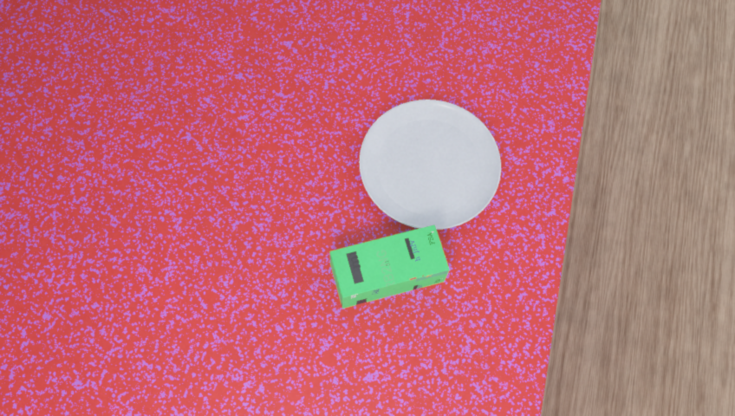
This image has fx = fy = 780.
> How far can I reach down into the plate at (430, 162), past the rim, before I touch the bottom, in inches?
0.4 inches
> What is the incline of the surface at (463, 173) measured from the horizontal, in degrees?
0°
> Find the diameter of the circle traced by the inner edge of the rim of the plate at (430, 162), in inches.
6.4 inches
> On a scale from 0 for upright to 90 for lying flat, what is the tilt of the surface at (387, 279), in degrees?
90°
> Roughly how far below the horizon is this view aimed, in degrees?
69°
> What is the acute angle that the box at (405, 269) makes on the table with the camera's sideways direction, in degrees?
16°
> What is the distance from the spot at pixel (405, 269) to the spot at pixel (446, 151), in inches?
6.9 inches
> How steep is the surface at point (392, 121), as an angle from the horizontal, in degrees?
24°
